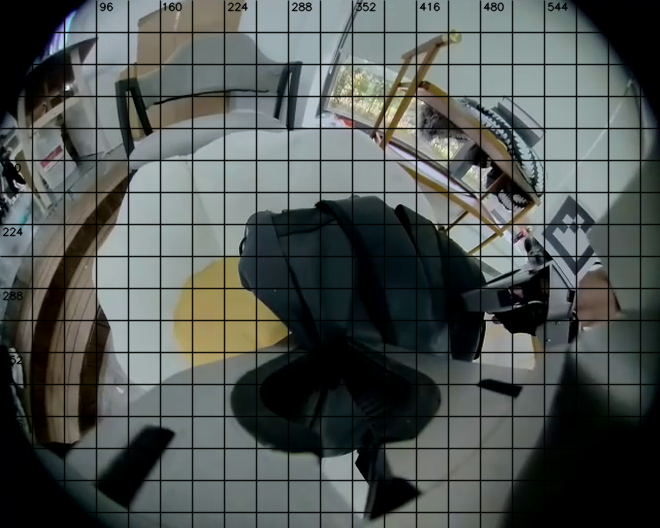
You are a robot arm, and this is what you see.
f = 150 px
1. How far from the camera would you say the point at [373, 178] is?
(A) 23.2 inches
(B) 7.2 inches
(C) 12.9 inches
C
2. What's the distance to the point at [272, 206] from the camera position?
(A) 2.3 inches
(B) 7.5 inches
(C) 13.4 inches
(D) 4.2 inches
C
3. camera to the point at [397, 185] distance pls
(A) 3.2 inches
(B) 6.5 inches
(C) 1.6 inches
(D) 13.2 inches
D
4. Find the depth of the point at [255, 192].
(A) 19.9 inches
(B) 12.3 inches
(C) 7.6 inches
B
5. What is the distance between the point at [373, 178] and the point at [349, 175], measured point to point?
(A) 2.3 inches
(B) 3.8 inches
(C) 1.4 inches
A
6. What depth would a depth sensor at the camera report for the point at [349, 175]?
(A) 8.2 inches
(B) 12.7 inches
B
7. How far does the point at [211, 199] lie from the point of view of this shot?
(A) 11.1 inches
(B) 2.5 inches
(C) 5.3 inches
A
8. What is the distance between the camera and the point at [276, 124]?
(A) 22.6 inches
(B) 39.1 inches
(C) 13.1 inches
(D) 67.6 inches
C
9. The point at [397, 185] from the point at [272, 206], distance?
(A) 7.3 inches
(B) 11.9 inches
B
